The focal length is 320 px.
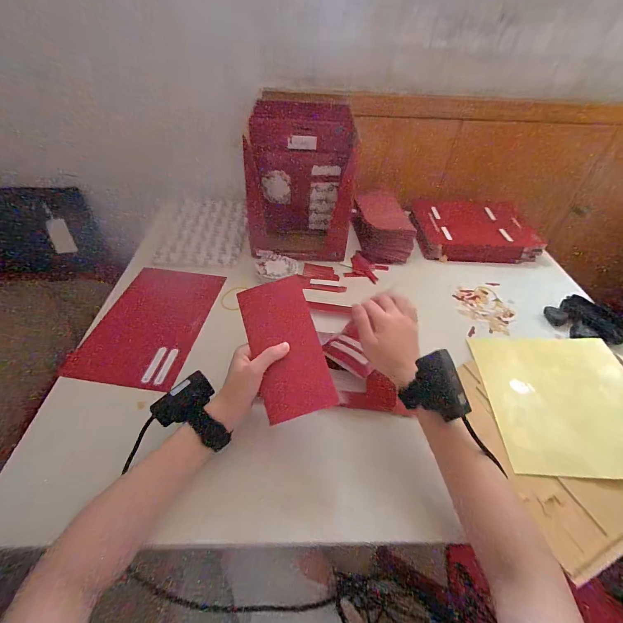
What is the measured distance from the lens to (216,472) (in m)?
0.374

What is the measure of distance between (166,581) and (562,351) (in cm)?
62.7

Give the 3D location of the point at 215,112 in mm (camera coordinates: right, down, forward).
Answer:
(-227, -471, 754)

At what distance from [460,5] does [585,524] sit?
0.879 metres

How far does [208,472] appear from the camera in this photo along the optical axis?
1.221 ft

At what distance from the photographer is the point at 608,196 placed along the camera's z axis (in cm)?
108.6

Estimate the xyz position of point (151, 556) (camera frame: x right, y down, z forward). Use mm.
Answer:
(-164, 251, 326)

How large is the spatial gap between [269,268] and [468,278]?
423 mm

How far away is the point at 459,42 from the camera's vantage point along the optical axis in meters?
0.673

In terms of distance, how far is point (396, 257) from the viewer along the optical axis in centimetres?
71.0

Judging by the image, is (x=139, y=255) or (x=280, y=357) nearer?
(x=280, y=357)

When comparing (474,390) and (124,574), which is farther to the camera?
(474,390)

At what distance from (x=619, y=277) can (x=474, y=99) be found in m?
0.918

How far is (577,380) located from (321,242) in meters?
0.500

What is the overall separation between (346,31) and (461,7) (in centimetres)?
22.6

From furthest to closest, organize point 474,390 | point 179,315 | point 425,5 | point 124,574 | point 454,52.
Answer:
point 454,52
point 425,5
point 179,315
point 474,390
point 124,574

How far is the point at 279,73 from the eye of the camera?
2.396 ft

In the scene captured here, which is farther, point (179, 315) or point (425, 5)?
point (425, 5)

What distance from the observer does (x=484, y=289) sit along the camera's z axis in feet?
2.135

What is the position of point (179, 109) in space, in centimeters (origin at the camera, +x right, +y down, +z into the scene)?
(-30.1, -46.0, 72.3)

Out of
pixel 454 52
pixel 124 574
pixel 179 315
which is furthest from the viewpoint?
pixel 454 52

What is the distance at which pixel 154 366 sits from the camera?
0.487 m

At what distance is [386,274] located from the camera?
2.192 feet
